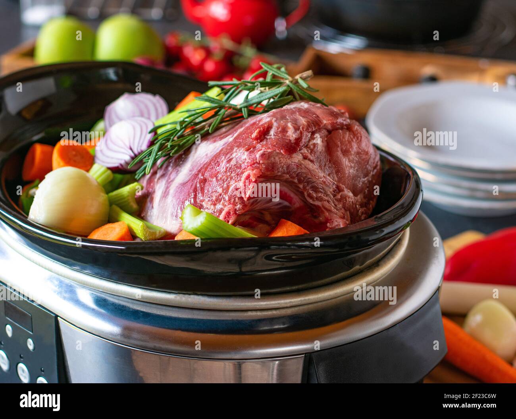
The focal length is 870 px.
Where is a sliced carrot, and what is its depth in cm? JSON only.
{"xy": [112, 232], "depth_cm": 74.9}
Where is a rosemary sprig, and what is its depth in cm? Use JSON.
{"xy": [225, 112], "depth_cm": 80.8}
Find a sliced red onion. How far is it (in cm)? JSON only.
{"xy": [135, 108], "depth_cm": 90.0}
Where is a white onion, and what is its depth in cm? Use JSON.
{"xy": [70, 201], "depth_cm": 75.2}
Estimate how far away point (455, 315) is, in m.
1.011
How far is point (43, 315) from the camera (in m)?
0.734
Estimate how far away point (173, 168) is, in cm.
79.8
